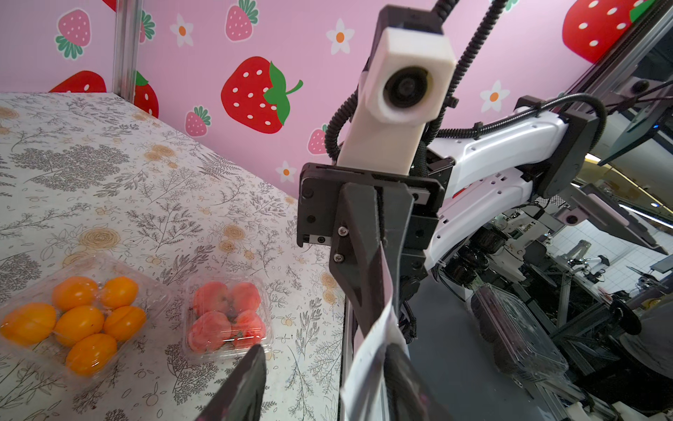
How far laterally do the gripper fingers have to travel to be aligned with the sheet near 372,360?
1.5 cm to the right
How far must the arm move sideways so the gripper is aligned with the small peach-pink box near 226,316?
A) 11.7 cm to the left
B) 11.7 cm to the right
A
I'd like the distance from the camera to the sheet near 372,360.
A) 14.2 cm
B) 4.7 cm
C) 8.2 cm
C
